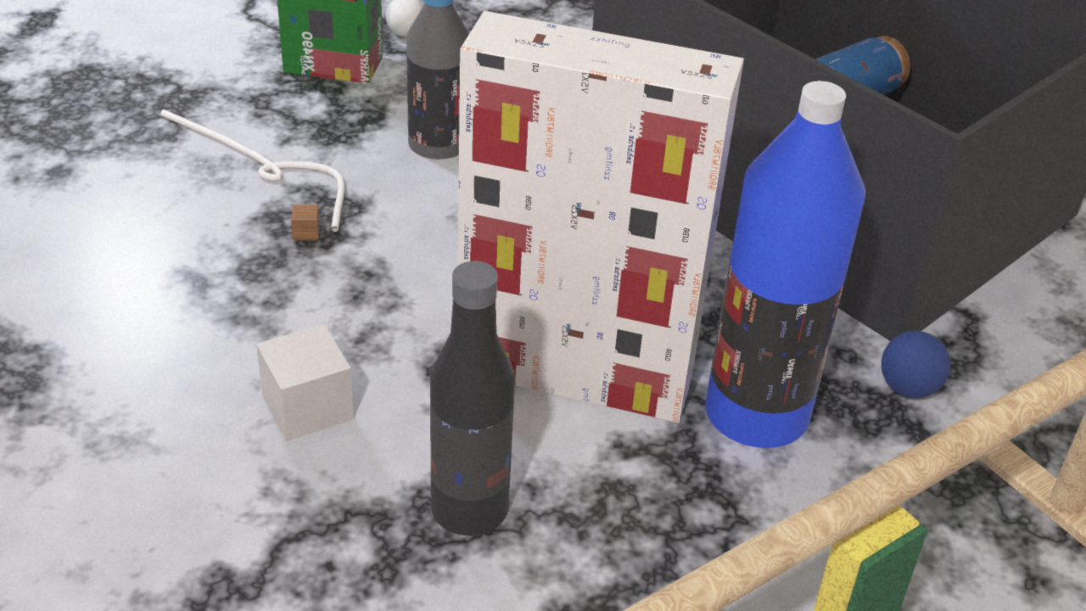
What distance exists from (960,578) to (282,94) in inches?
33.69

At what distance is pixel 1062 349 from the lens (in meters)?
1.261

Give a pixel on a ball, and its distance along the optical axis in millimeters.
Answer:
(915, 364), 1167 millimeters

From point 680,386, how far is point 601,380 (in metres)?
0.066

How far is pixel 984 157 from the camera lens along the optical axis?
1.162 m

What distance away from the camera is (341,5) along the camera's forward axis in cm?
147.4

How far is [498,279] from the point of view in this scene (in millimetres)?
1122

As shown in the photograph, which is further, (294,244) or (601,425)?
(294,244)

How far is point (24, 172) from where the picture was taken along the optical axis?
138.3 centimetres

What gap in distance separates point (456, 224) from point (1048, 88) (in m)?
0.542

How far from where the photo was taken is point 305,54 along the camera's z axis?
1.521 metres

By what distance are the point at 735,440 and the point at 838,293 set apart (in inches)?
6.38

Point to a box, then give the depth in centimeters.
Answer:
[594, 203], 104.8 centimeters

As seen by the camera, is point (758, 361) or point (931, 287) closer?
point (758, 361)

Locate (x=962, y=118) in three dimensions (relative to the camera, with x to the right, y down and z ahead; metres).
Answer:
(0.432, -0.192, 1.458)

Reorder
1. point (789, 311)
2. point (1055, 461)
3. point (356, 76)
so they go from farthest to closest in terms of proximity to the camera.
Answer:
1. point (356, 76)
2. point (1055, 461)
3. point (789, 311)

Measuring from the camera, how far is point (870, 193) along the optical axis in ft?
3.939

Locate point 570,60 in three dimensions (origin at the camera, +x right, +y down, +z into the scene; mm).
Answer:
(19, -171, 988)

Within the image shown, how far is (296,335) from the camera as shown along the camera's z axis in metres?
1.142
